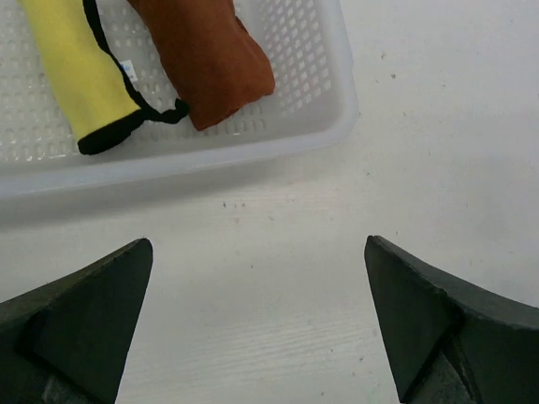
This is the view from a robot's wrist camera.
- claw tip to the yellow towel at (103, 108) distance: 194 mm
